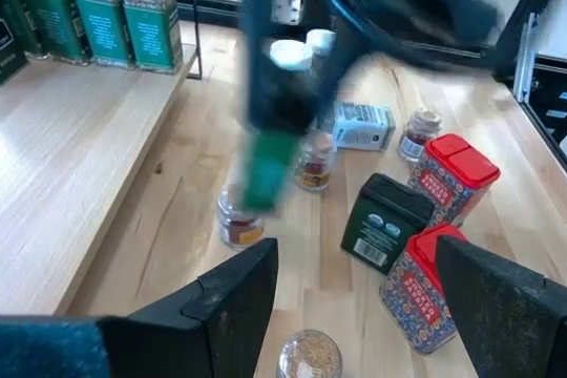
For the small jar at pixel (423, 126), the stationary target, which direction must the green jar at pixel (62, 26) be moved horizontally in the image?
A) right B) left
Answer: A) right
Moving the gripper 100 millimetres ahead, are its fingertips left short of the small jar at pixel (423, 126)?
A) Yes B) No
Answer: A) Yes
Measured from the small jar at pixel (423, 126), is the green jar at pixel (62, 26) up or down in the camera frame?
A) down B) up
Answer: B) up
